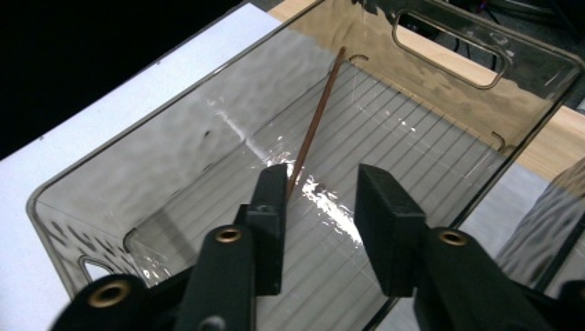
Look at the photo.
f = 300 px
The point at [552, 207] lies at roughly 6.3 in from the camera.
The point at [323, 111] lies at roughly 9.9 in from the camera.
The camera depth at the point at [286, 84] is 9.4 in.
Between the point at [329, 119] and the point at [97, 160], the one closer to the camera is the point at [97, 160].
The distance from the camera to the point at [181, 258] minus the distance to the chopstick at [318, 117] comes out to -1.8 in.
